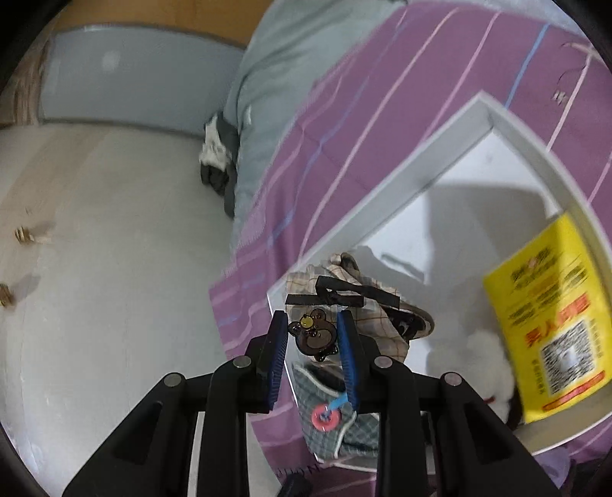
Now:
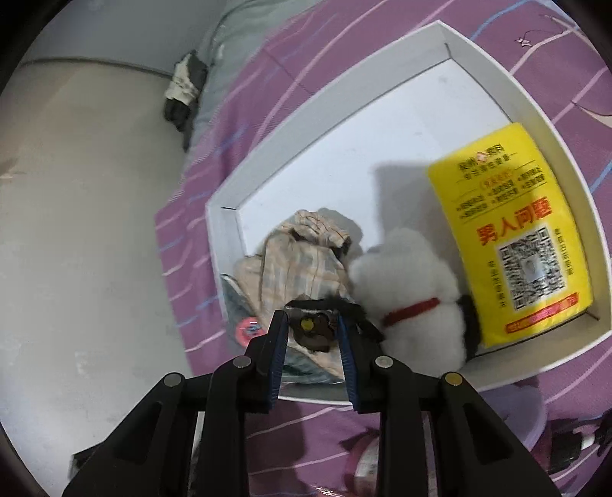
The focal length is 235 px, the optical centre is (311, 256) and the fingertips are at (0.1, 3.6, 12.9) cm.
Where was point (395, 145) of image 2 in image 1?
[450, 244]
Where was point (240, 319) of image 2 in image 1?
[313, 405]
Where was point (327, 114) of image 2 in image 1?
[381, 211]
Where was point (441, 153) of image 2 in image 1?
[497, 262]
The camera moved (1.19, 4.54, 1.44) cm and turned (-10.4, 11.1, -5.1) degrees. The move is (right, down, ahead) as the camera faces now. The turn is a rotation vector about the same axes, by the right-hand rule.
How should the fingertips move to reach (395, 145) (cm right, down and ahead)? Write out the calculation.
In image 1: (450, 244)
Lens distortion: too large to triangulate
Estimated depth ≈ 13.7 cm
Right of the camera ≈ 5.6 cm
Down from the camera ≈ -7.4 cm
From the fingertips = (right, down, depth) - fingertips = (5.6, -7.4, 13.7) - (0.1, 3.6, 12.9) = (5.5, -11.0, 0.8) cm
Would the fingertips close on that exact spot? no
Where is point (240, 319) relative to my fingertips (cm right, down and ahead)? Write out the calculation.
In image 1: (313, 405)
Lens distortion: too large to triangulate
Estimated depth ≈ 17.3 cm
Right of the camera ≈ -5.6 cm
Down from the camera ≈ 4.9 cm
From the fingertips = (right, down, depth) - fingertips = (-5.6, 4.9, 17.3) - (0.1, 3.6, 12.9) = (-5.7, 1.3, 4.4) cm
Would the fingertips close on that exact spot? no
